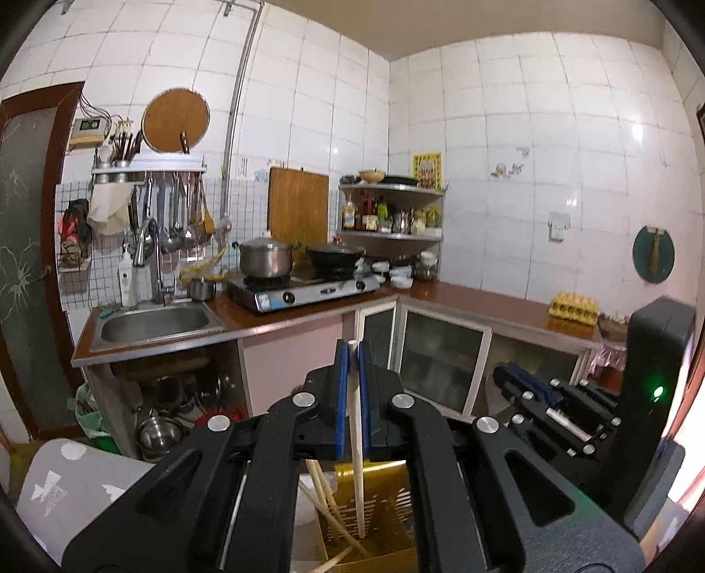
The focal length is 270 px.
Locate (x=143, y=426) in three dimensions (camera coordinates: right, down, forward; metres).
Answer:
(-0.883, 0.615, 0.772)

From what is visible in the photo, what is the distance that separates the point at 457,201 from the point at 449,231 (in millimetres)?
227

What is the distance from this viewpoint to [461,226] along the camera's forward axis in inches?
69.74

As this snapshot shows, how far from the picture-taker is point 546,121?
1191 mm

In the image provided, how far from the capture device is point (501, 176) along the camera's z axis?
4.933 feet

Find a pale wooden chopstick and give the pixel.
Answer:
[358,441]

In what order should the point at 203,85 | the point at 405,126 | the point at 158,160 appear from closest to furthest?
the point at 158,160, the point at 203,85, the point at 405,126

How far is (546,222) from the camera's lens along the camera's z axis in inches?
52.67

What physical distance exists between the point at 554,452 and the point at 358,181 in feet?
6.10

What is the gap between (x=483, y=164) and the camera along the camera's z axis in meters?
1.58

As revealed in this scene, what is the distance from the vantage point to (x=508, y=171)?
1464mm

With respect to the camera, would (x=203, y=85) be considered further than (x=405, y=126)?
No

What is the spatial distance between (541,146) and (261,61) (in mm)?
1827

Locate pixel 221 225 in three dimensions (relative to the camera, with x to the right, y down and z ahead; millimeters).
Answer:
(-662, -277, 1245)

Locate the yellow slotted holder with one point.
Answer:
(375, 520)

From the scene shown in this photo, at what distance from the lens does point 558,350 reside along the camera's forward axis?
930 millimetres

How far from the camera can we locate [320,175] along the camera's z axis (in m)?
1.68

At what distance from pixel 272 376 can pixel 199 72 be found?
1.61 m

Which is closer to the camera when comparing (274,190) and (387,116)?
(274,190)
